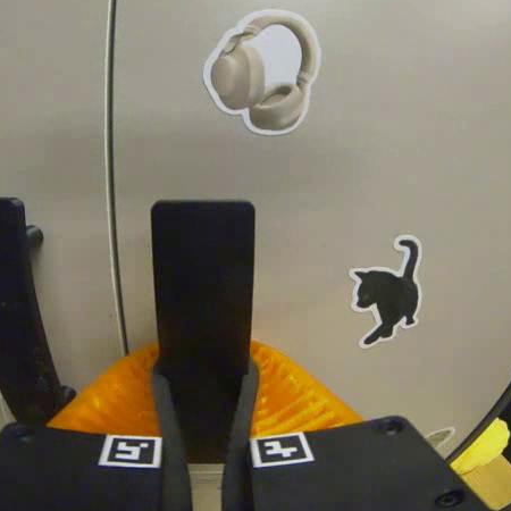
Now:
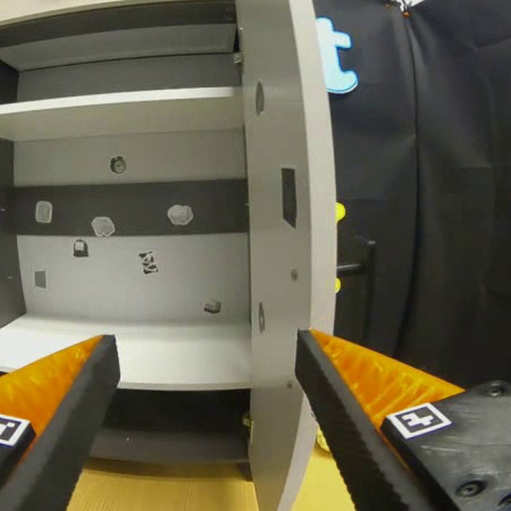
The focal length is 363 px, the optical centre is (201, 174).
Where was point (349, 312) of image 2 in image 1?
hidden
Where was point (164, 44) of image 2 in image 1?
out of view
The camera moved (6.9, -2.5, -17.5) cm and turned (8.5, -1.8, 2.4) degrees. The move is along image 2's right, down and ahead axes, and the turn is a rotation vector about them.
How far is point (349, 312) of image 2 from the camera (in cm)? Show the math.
In image 1: hidden, so can't triangulate
Depth by eye ≈ 75.3 cm
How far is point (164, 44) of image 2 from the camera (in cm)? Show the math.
In image 1: out of view, so can't triangulate
Depth by eye ≈ 56.7 cm
